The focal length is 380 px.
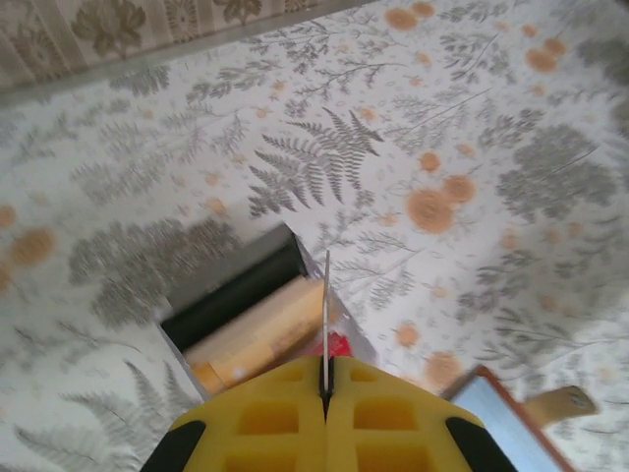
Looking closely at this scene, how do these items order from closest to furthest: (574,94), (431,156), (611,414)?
(611,414) < (431,156) < (574,94)

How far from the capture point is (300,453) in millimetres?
55

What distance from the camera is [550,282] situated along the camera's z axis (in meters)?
0.342

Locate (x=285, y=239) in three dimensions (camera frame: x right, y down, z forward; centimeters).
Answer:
(-2.1, 0.2, 24.3)

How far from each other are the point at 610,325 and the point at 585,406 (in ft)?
0.370

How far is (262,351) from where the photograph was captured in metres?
0.232

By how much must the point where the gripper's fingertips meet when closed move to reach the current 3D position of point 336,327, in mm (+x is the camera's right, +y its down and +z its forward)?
(11, 26, 161)

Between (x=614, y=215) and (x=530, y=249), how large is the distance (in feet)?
0.370

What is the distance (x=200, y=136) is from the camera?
14.07 inches

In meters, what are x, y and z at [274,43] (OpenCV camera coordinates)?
(-0.048, -0.214, 0.422)

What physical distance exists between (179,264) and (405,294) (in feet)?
0.610

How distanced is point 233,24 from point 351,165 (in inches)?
9.20

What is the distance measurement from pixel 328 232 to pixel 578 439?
0.821 ft

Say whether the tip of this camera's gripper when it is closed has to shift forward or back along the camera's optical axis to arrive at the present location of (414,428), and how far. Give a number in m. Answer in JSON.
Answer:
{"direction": "back", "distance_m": 0.031}

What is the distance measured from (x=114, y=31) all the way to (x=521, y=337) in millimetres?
475

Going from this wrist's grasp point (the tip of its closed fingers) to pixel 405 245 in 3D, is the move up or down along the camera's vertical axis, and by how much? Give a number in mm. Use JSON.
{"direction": "up", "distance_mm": 27}

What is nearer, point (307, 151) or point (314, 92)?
point (307, 151)

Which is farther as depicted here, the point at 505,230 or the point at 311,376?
the point at 505,230

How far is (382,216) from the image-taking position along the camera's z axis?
1.141 ft

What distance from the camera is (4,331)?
0.267m

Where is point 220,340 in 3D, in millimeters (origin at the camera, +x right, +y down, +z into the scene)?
(-57, 60, 222)

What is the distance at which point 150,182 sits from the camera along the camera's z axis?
33.1 centimetres

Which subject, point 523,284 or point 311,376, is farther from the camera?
point 523,284

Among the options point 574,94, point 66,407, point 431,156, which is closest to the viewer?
point 66,407

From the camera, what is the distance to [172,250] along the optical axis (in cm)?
30.8

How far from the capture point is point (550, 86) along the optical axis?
454mm

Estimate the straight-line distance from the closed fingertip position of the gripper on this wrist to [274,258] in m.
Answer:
0.150
